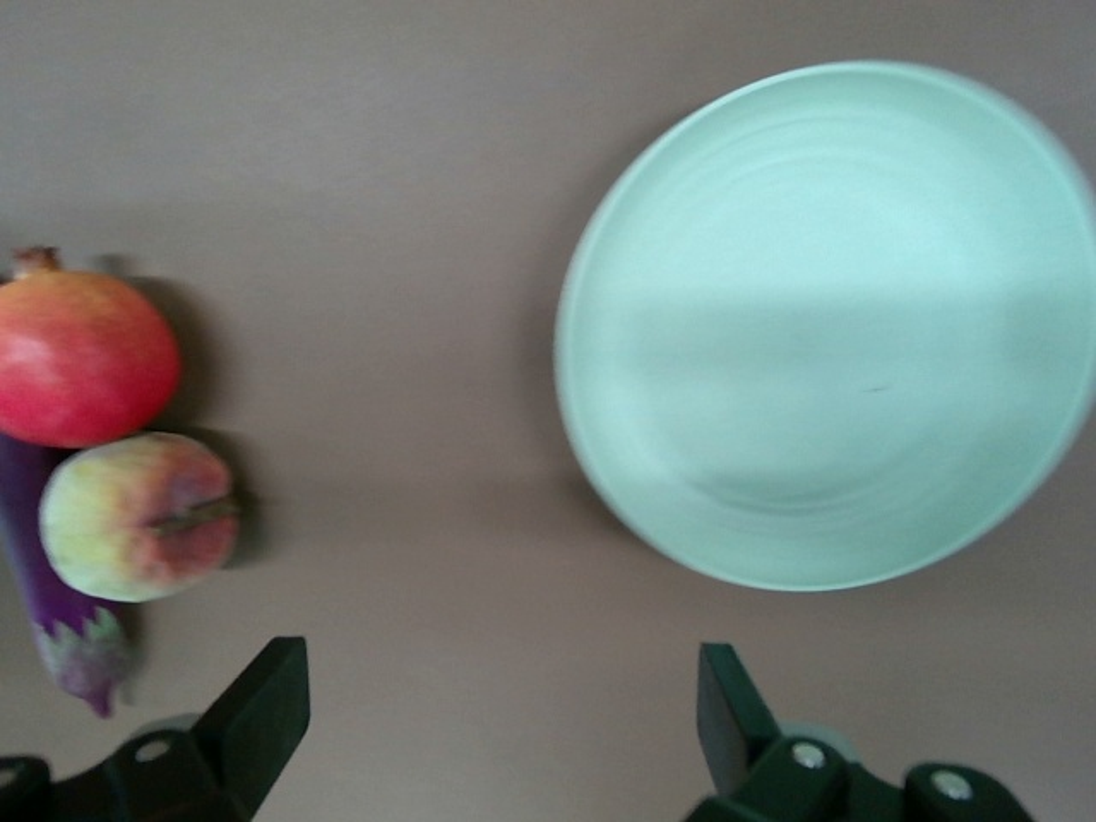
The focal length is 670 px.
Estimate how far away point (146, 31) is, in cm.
28.6
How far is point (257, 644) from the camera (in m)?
0.371
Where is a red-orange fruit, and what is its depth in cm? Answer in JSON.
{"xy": [84, 357], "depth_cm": 26.2}
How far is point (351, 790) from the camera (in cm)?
39.5
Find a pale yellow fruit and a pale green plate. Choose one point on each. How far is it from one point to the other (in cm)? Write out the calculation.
Pale yellow fruit: at (139, 512), depth ≈ 28.7 cm
Pale green plate: at (822, 326), depth ≈ 29.9 cm
Difference in the image plane ≈ 31.4 cm
Depth difference = 29.9 − 28.7 = 1.2 cm
Straight-line distance = √(difference in the image plane² + depth difference²) = √(31.4² + 1.2²) = 31.4 cm
